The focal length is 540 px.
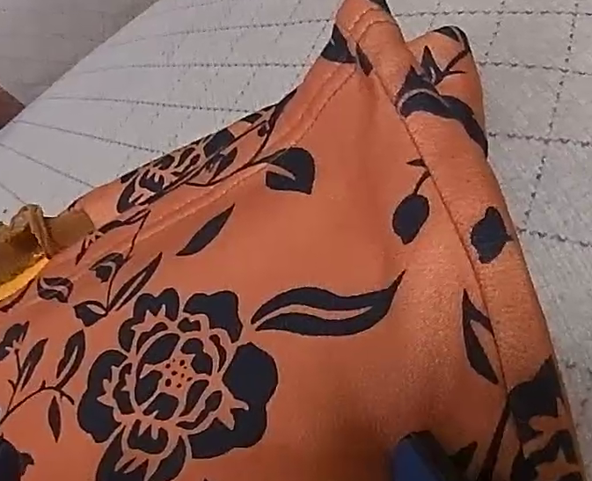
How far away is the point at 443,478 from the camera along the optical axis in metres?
0.092

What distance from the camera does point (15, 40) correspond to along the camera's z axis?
58.1cm

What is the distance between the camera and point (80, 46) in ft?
1.960

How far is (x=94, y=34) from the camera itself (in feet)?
1.937

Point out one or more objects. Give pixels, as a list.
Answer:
- garment [236, 330]
